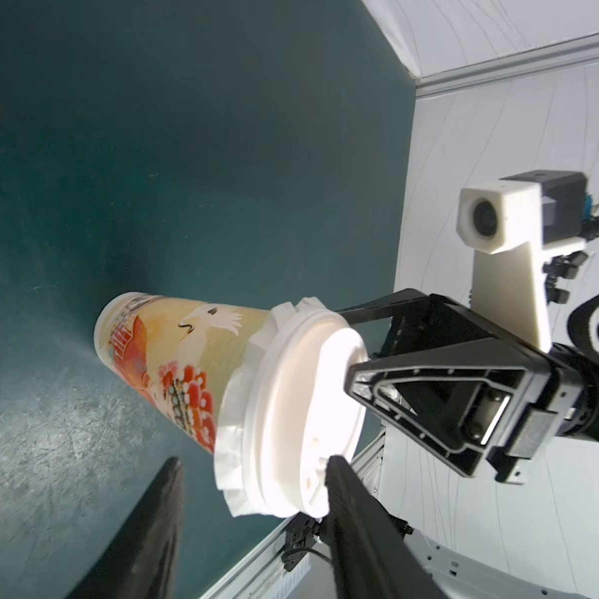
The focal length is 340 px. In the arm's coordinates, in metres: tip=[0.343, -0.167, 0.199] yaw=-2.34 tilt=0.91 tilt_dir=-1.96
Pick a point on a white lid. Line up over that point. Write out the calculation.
White lid: at (291, 419)
Where the gripper would land: (30, 342)
Error right in the picture ≈ 0.035 m
Error up in the picture ≈ -0.001 m
Picture right, in the arm's axes = (cos(yaw), sin(yaw)) = (cos(-2.34), sin(-2.34)) = (-0.696, -0.718)
Picture up, in the arm's axes = (-sin(yaw), cos(yaw)) = (0.718, -0.696)
Move = error right · picture right + error up · picture up = 0.035 · (-0.696, -0.718) + (-0.001) · (0.718, -0.696) = (-0.025, -0.024) m
Target = tip + move = (0.343, -0.167) + (-0.025, -0.024) = (0.318, -0.191) m
Distance to move = √((-0.025)² + (-0.024)²) = 0.035 m
Lined up before the move (within 0.02 m)? 0.035 ≥ 0.02, so no
